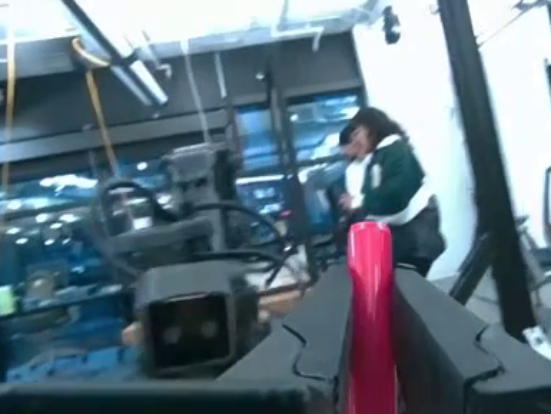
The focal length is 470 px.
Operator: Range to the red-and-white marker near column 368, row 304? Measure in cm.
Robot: 10.0 cm.
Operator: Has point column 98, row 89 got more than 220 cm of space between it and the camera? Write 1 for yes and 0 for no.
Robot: 1
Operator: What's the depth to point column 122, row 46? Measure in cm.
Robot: 297.8 cm.
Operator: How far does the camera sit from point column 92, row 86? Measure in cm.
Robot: 462.1 cm.
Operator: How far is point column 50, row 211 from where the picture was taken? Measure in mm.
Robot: 4441 mm.
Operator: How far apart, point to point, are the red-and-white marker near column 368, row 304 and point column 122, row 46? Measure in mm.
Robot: 3195 mm.
